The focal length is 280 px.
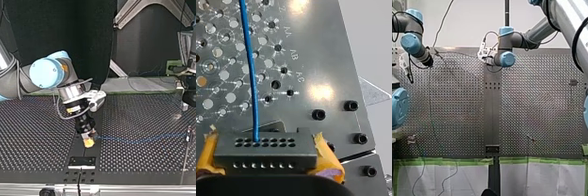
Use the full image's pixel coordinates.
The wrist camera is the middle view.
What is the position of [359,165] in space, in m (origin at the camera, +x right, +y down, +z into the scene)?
(0.057, 0.060, 0.259)

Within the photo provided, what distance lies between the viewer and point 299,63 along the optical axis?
9.76 inches

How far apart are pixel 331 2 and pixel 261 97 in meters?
0.10

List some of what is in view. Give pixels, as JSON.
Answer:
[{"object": "connector", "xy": [266, 151]}, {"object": "blue cable", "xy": [251, 65]}]

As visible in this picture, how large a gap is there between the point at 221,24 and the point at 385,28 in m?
0.15

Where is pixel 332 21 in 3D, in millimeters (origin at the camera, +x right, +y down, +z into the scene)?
(32, -66, 254)

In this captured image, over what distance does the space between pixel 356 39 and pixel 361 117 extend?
0.235 feet

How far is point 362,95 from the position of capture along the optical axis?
260mm

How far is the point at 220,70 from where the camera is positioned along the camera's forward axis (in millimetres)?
234

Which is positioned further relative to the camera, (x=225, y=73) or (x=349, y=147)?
(x=349, y=147)

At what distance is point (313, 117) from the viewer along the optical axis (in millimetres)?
249

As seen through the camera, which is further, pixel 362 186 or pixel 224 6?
pixel 362 186

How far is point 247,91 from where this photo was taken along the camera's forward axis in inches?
9.39

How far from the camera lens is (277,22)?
9.61 inches

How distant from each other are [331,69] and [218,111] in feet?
0.34

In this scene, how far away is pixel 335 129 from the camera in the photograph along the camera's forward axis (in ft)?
0.84

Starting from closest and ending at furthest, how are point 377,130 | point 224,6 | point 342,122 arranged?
point 224,6 → point 342,122 → point 377,130

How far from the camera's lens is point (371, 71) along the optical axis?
0.28 metres
